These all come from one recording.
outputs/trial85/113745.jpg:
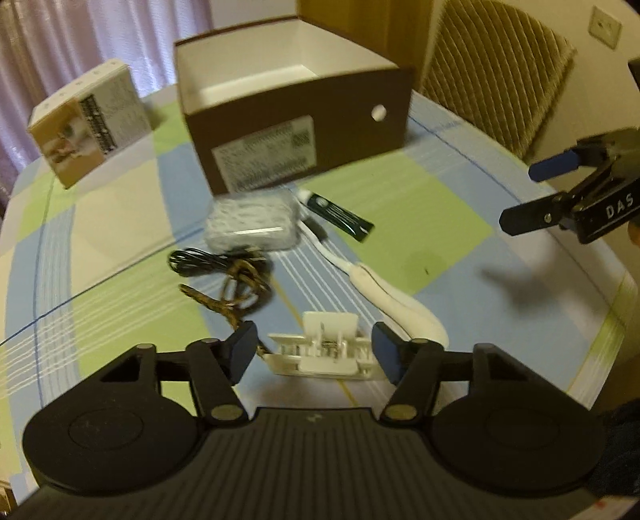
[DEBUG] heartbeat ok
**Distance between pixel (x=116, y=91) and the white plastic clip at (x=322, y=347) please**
Around 45.1 cm.

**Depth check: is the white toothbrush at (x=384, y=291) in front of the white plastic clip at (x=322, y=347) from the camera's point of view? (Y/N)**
N.

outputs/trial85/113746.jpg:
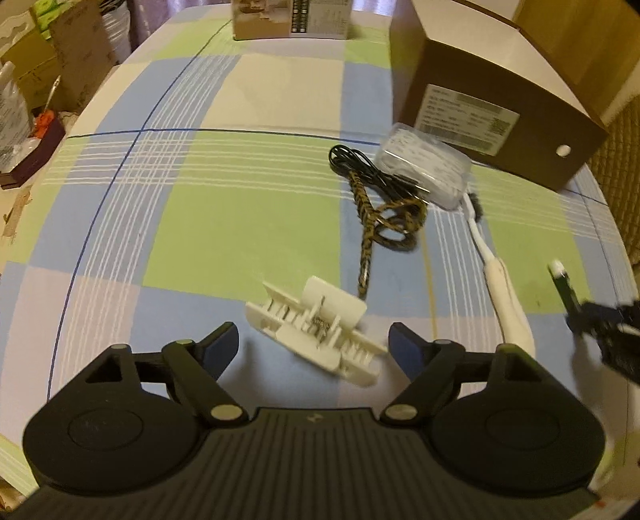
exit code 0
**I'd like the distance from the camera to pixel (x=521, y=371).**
7.5 cm from the camera.

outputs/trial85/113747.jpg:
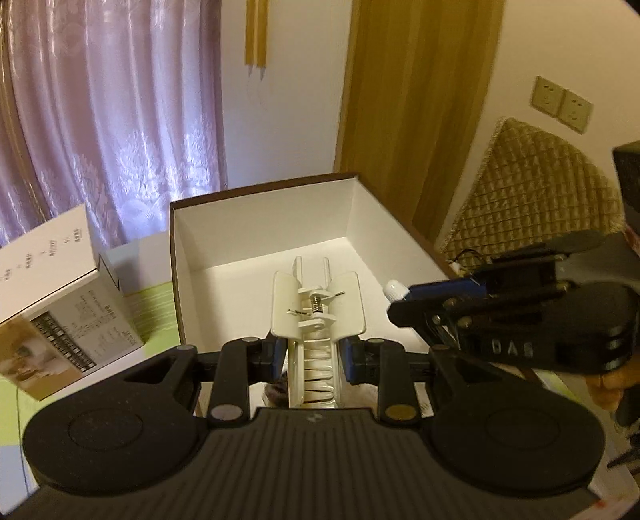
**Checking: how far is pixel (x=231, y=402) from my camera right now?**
The camera is 6.4 cm from pixel (x=231, y=402).

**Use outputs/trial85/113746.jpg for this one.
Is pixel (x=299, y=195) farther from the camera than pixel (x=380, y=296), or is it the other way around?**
Pixel (x=299, y=195) lies farther out.

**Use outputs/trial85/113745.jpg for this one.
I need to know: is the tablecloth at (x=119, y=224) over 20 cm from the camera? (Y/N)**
Y.

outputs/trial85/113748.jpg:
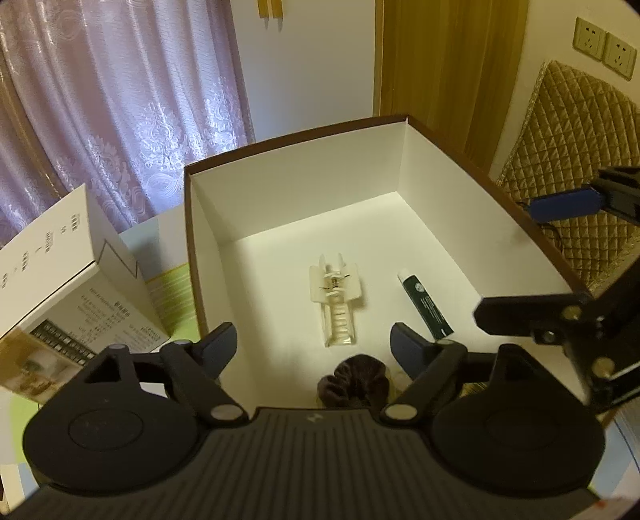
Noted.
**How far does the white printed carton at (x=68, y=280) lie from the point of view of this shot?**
16.1 cm or so.

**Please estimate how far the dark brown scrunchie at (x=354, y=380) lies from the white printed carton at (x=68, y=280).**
About 22.7 cm apart.

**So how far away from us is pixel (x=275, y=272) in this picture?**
It's roughly 31.7 cm from the lens.

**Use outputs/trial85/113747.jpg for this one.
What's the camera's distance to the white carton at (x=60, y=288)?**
Around 19.1 cm.

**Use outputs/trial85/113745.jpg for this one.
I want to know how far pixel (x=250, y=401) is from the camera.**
Looks like 20.1 cm.

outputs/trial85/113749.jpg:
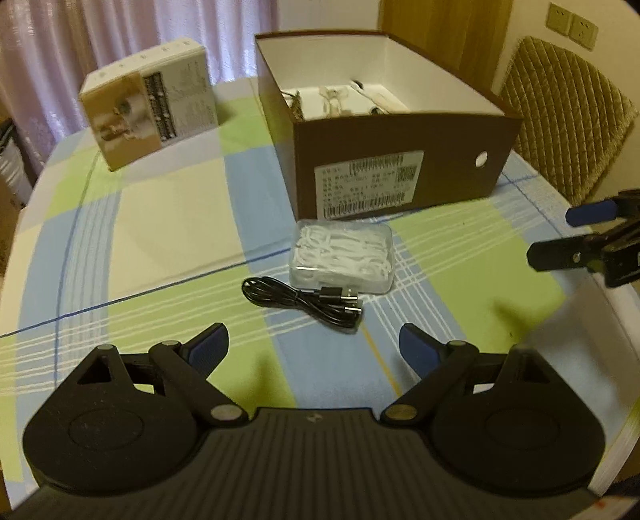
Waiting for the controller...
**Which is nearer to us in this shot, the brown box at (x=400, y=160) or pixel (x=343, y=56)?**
Closer: the brown box at (x=400, y=160)

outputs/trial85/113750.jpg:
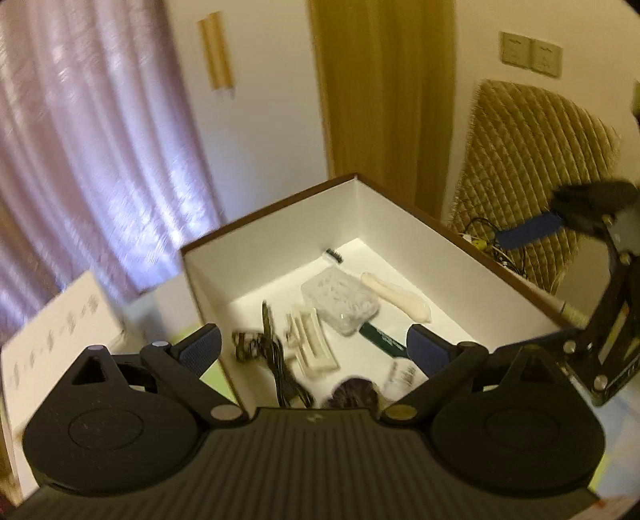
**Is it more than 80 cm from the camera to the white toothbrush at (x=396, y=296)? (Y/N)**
N.

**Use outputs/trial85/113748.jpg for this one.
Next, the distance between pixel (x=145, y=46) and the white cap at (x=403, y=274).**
roughly 113.8 cm

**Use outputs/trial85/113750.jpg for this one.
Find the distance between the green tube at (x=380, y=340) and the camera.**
The green tube at (x=380, y=340) sits about 32.0 cm away.

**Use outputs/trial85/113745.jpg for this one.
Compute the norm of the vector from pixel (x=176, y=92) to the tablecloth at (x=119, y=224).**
Roughly 35.8 cm in a straight line.

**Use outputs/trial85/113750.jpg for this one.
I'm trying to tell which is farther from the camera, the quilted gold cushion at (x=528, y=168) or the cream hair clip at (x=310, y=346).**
The more distant is the quilted gold cushion.

